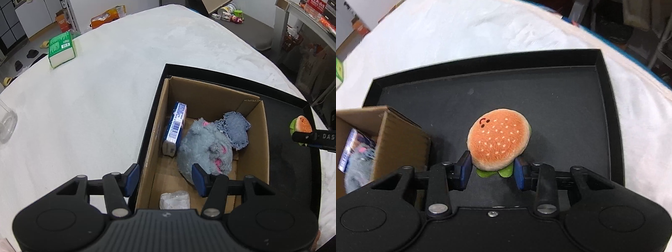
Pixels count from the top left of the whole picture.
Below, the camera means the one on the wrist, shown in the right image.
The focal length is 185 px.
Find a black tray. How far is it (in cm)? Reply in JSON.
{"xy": [609, 106], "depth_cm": 18.4}
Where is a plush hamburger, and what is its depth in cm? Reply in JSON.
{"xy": [499, 142], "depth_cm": 11.9}
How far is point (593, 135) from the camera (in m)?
0.191
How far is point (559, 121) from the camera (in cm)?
21.0
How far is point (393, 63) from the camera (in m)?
0.381
